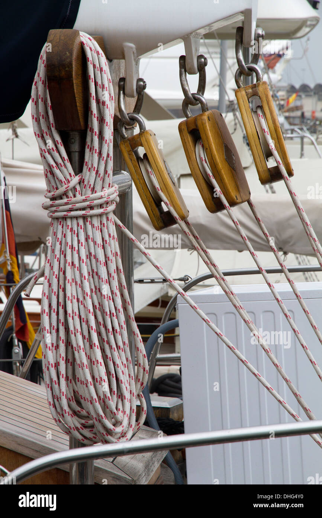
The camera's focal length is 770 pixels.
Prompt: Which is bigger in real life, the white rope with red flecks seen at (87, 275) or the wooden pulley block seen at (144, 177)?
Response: the white rope with red flecks

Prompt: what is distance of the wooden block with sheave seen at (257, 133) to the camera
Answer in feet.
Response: 4.5 ft

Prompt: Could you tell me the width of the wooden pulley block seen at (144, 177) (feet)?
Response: 0.2 ft

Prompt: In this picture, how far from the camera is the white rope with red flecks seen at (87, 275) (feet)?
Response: 4.1 ft

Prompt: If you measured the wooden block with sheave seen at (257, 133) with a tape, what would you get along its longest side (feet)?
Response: 0.6 ft

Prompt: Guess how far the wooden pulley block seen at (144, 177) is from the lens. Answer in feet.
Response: 4.6 ft

